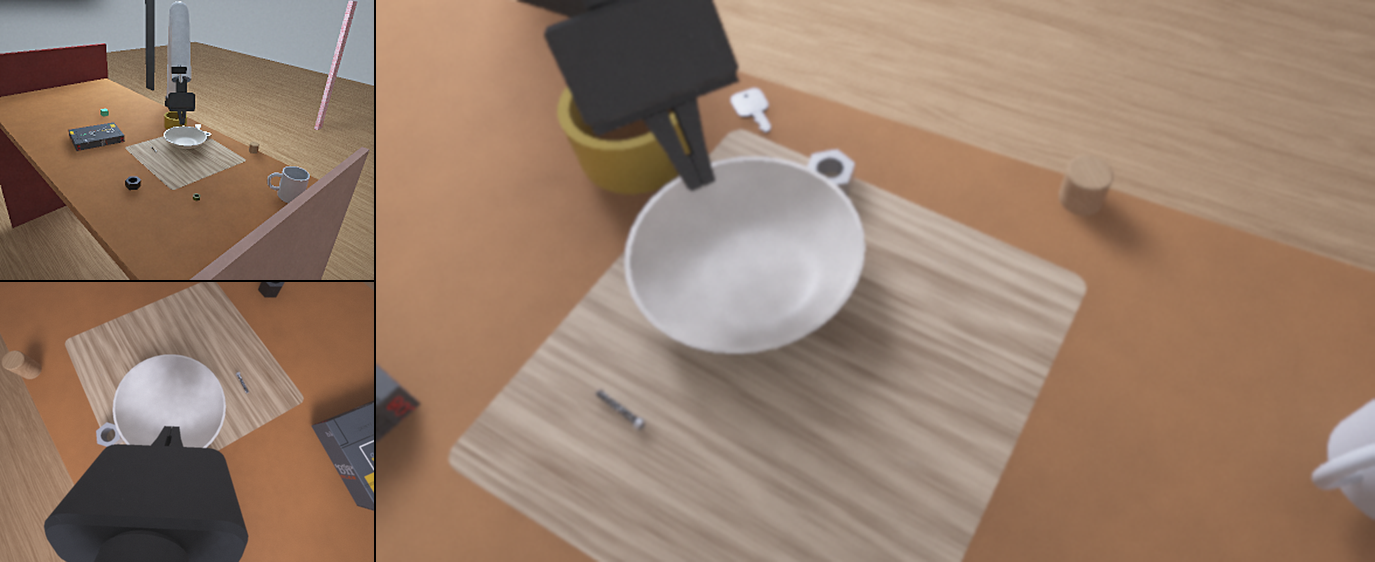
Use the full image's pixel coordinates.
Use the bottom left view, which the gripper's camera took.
The bowl at (169, 402) is at a depth of twenty-four centimetres.
For the nut at (104, 433) versus the spot at (202, 303), the deeper object is the spot at (202, 303).
In this image, the depth of the bolt at (241, 382) is roughly twenty-five centimetres.
Out of the spot at (10, 456) and the spot at (330, 480), the one further from the camera is the spot at (10, 456).
Looking at the cylinder at (22, 364) and the spot at (285, 340), the one further back is the spot at (285, 340).
The distance between the camera and the spot at (282, 348) comes out to twenty-seven centimetres.
